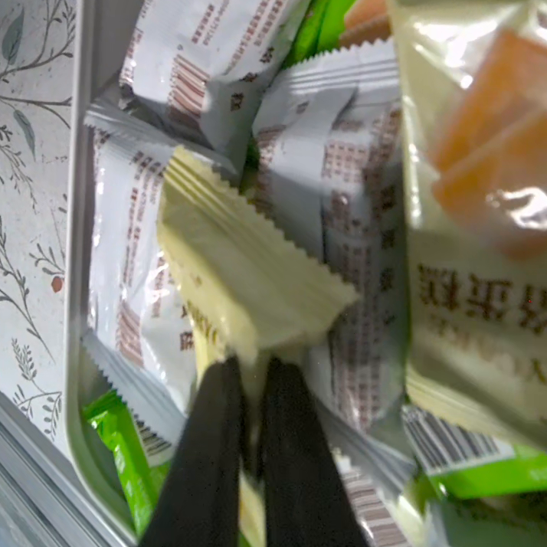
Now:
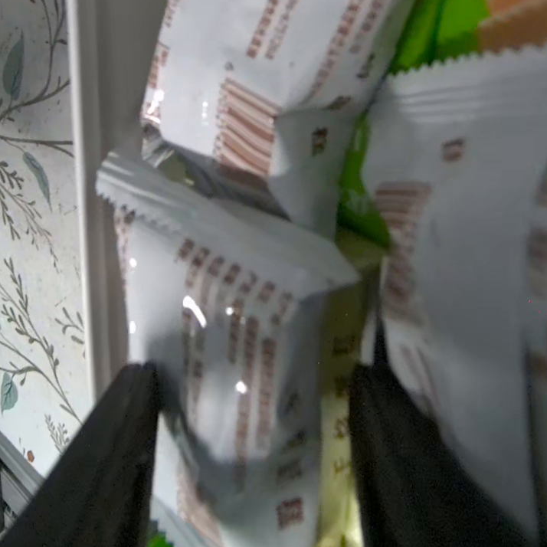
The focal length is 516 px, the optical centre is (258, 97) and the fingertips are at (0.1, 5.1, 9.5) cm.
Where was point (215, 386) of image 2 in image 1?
[146, 243]
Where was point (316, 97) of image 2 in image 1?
[232, 71]
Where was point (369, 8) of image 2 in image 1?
[267, 18]
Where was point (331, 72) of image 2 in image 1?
[242, 56]
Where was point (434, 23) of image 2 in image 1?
[316, 32]
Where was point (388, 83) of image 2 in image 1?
[285, 70]
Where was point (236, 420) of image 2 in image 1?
[157, 266]
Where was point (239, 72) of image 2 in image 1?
[186, 51]
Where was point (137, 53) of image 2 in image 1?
[121, 35]
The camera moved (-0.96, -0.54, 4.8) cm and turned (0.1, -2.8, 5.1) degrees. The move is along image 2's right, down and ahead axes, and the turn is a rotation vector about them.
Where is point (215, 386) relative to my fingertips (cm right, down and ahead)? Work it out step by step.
In image 1: (146, 243)
Lens distortion: small
Corrected for the turn = (146, 243) rotated by (-0.1, 2.8, -5.1) degrees = (185, 251)
Shift in y = 251 - 386 = -135 px
Pixels from centre = 251 - 97 = 154 px
Depth = (focal length * move down - pixels from centre * move ahead) / shift = (516 * (-0.54) - 154 * 4.8) / (-135) = (-278.64 - 739.2) / (-135) = -1017.84 / (-135) = 7.5 cm
Right of the camera ≈ -0.6 cm
Down from the camera ≈ 4.0 cm
Offset = (right, down, depth) - fingertips = (-0.6, 4.0, 7.5) - (0.1, 5.1, 9.5) = (-0.7, -1.1, -2.0) cm
Between the fingers? no
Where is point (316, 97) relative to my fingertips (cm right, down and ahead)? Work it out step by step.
In image 1: (232, 71)
Lens distortion: small
Corrected for the turn = (232, 71) rotated by (-0.1, 2.8, -5.1) degrees = (255, 73)
Shift in x = 255 - 316 = -61 px
Pixels from centre = 255 - 258 = -3 px
Depth = (focal length * move right - pixels from centre * move ahead) / shift = (516 * (-0.96) - (-3) * 4.8) / (-61) = (-495.36 - (-14.4)) / (-61) = -480.96 / (-61) = 7.9 cm
Right of the camera = (x - centre x) * depth / focal length = (316 - 258) * 7.9 / 516 = 0.9 cm
Down from the camera = (y - centre y) * depth / focal length = (97 - 97) * 7.9 / 516 = 0.0 cm
Offset = (right, down, depth) - fingertips = (0.9, 0.0, 7.9) - (0.1, 5.1, 9.5) = (0.8, -5.1, -1.6) cm
Between the fingers? no
